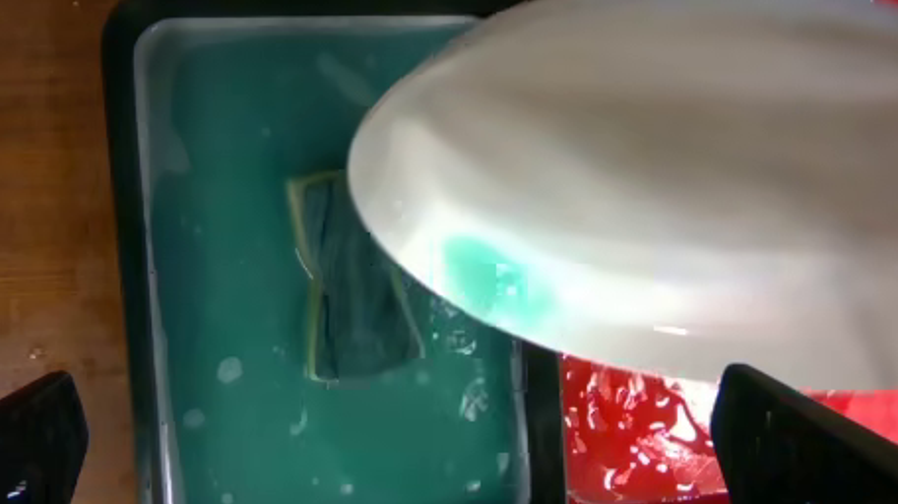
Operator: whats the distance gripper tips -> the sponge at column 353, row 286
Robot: Close to 20.1 cm.
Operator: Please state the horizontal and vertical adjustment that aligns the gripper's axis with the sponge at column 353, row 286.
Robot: It's 2.3 cm left and 10.2 cm down.
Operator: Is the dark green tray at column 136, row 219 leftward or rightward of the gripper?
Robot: Left, judging by the image.
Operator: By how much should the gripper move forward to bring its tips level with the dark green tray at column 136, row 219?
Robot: About 17.3 cm along the axis.
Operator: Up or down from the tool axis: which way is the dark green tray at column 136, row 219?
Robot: Move the gripper down.
